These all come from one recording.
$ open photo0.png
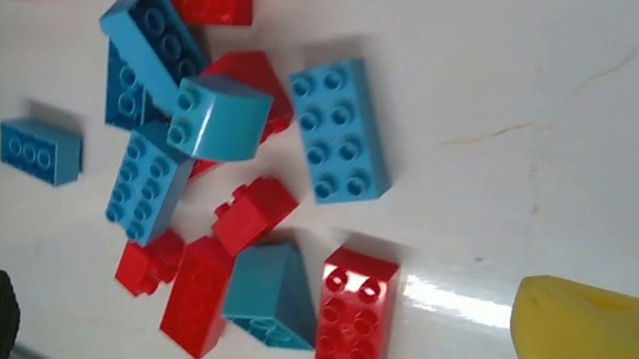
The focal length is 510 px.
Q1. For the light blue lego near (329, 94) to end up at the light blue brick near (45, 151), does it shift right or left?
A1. left

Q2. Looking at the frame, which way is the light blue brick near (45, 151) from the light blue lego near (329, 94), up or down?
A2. down

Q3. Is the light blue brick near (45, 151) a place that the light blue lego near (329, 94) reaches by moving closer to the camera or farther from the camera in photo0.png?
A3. farther

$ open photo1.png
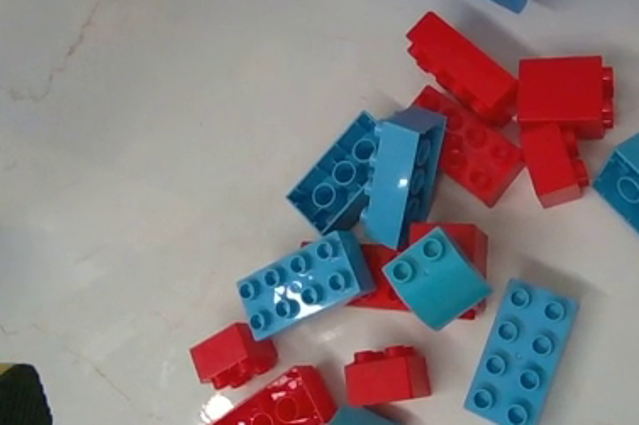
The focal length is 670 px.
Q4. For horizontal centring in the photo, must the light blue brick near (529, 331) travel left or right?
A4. left

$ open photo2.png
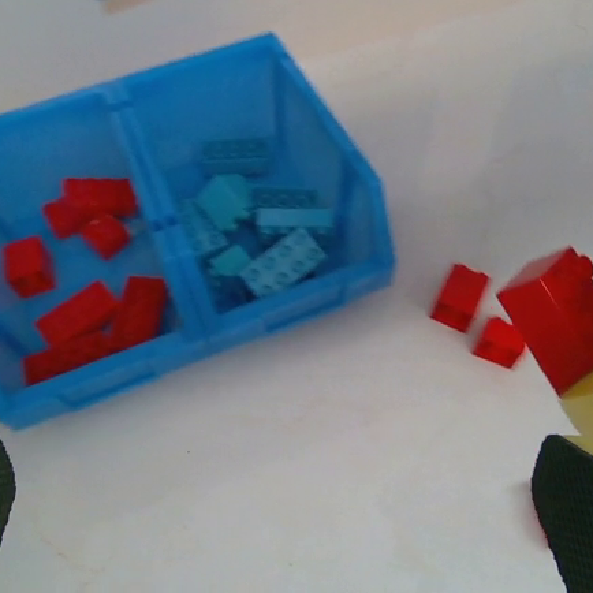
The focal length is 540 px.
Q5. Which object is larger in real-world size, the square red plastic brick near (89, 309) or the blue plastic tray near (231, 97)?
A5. blue plastic tray

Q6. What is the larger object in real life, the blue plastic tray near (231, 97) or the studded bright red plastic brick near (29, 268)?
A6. blue plastic tray

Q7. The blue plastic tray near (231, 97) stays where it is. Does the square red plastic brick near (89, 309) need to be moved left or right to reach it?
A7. right

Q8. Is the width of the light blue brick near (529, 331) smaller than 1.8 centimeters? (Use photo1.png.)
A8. no

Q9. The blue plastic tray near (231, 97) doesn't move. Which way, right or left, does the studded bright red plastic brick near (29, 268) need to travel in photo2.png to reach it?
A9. right

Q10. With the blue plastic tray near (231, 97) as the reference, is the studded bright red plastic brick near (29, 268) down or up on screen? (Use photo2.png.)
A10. down

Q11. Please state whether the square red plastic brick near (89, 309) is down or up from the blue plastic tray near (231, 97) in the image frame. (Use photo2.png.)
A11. down

